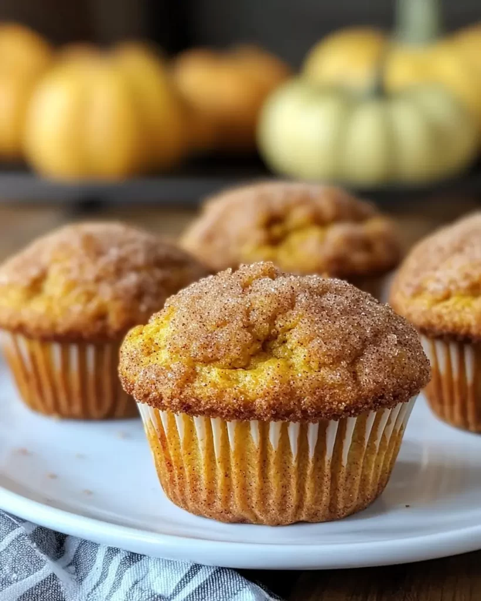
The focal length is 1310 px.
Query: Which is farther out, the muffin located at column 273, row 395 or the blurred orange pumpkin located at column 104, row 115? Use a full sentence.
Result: Of the muffin located at column 273, row 395 and the blurred orange pumpkin located at column 104, row 115, the one sitting further away is the blurred orange pumpkin.
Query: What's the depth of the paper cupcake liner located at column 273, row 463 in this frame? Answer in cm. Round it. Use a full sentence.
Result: The z-distance from the camera to the paper cupcake liner located at column 273, row 463 is 33 centimeters.
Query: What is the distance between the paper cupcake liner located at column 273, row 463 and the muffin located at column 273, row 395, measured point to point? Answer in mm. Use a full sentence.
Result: The segment joining the paper cupcake liner located at column 273, row 463 and the muffin located at column 273, row 395 has a length of 24 millimeters.
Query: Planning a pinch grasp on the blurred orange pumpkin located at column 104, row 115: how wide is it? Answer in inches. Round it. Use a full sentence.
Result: For the blurred orange pumpkin located at column 104, row 115, the width is 3 inches.
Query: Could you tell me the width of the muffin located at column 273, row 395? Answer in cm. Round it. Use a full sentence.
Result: The muffin located at column 273, row 395 is roughly 7 centimeters across.
